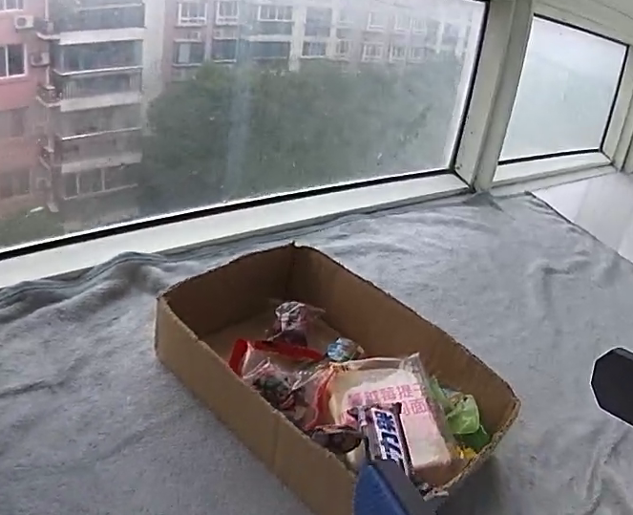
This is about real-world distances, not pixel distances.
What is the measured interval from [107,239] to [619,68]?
1.245m

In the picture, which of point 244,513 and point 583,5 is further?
point 583,5

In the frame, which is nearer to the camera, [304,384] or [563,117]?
[304,384]

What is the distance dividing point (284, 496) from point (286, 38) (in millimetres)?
464

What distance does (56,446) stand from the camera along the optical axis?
1.186 feet

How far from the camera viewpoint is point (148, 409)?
16.26 inches

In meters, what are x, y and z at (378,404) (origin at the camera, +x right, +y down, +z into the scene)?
(0.044, 0.096, 0.384)

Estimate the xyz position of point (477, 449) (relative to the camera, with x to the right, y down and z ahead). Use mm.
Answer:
(130, 140, 424)

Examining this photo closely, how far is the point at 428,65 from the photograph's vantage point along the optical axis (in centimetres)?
78.6

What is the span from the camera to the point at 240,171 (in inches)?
26.03

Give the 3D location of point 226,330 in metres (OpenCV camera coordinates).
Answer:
(-0.078, 0.064, 0.510)

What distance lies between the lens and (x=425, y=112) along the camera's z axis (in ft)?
2.718

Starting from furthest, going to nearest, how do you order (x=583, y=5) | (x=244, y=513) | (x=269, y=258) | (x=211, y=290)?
(x=583, y=5) > (x=269, y=258) > (x=211, y=290) > (x=244, y=513)

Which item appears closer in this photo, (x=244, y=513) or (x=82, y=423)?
(x=244, y=513)

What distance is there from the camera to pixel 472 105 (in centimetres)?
87.6

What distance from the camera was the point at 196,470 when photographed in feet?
1.236

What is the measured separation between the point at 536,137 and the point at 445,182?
0.330 m

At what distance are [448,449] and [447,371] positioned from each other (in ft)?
0.296

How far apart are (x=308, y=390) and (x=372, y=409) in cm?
6.0

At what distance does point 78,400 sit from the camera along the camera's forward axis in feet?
1.325

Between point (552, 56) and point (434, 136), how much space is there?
0.358m

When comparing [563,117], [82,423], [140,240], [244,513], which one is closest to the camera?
[244,513]

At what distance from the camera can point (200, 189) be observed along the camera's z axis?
0.635 m
